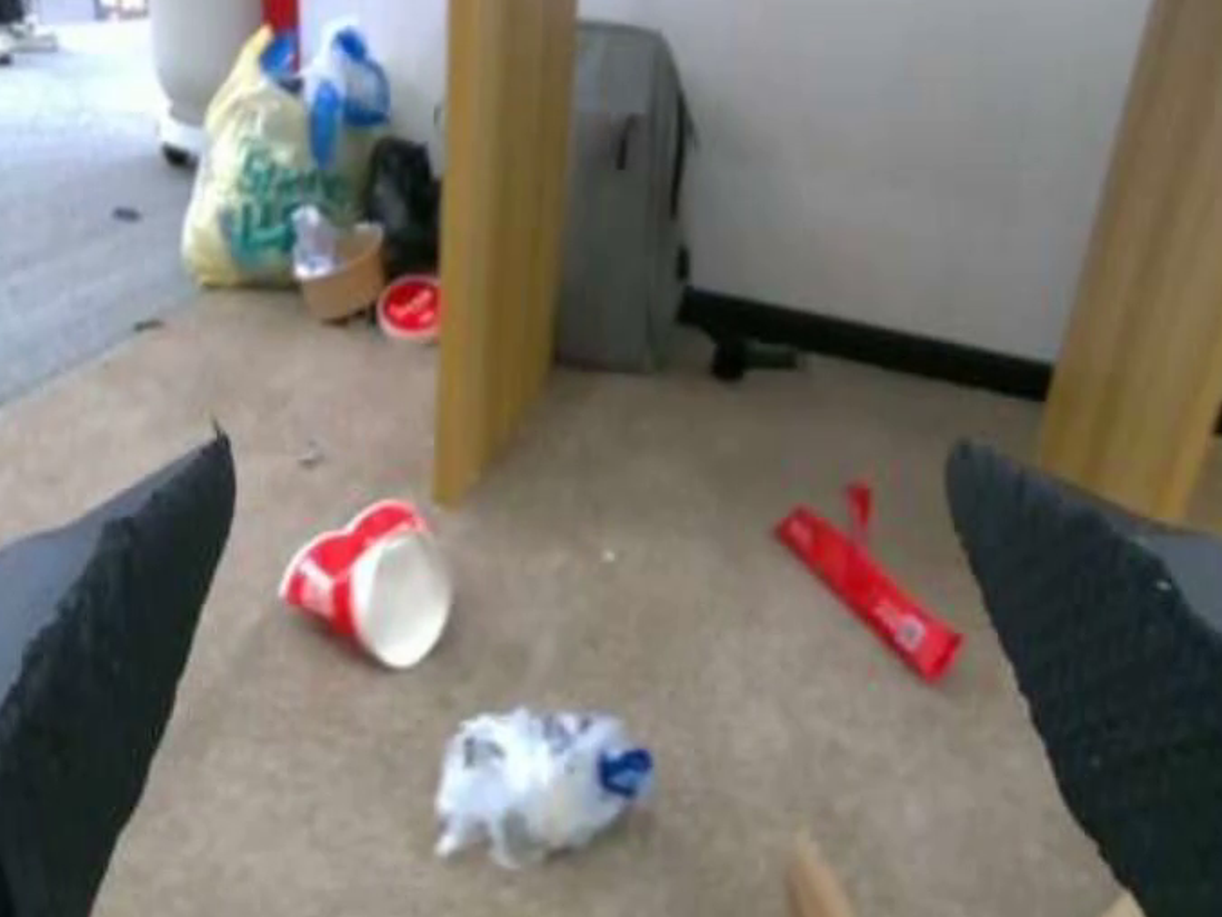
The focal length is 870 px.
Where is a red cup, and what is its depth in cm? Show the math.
Position in the image: (373, 579)
Edges: (321, 536), (448, 617)
Size in the image = sqrt((448 - 321)^2 + (617 - 536)^2) = 151 px
Physical size ≈ 12.7 cm
Depth = focal length * physical size / size in the image = 870 * 12.7 / 151 = 73.2 cm
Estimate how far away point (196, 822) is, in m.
0.621
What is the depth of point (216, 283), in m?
1.438
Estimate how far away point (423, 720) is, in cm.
71.5
